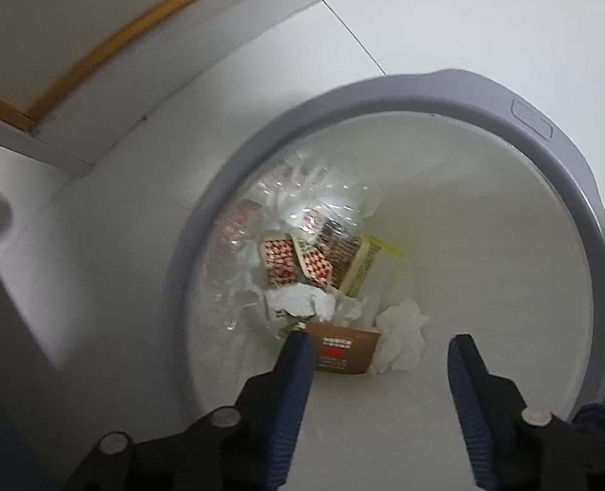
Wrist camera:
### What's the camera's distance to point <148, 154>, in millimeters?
360 millimeters

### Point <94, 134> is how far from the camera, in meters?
0.304 meters

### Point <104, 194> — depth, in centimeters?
35.6 centimeters

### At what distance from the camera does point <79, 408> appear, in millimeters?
355 millimeters

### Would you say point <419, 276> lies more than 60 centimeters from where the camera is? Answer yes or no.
no

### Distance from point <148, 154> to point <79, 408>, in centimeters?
28.3 centimeters

